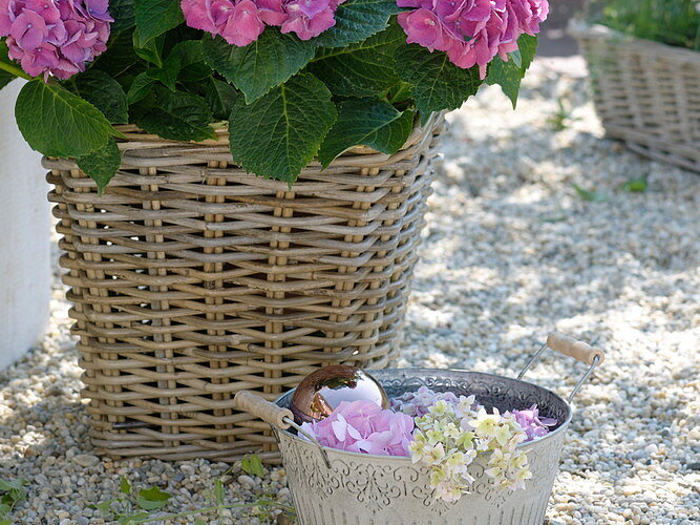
### is the point at 171,227 closer than 1 m to the camera
a) Yes
b) No
b

### What's the range from the camera to the woven wicker basket at 228,281?
a) 1.73 m
b) 0.96 m
c) 0.54 m
a

### How much greater is the camera distance to the point at 630,348 than to the point at 176,138?
a) 0.26 m
b) 0.44 m
c) 0.15 m
d) 0.74 m
b

### Distance of the embossed metal bowl rim at 439,376 from the lens?
a) 0.59 m
b) 1.75 m
c) 3.02 m
d) 1.01 m
b

### Determine the distance from the woven wicker basket at 228,281 to the embossed metal bowl rim at 439,376.
a) 0.13 m
b) 0.19 m
b

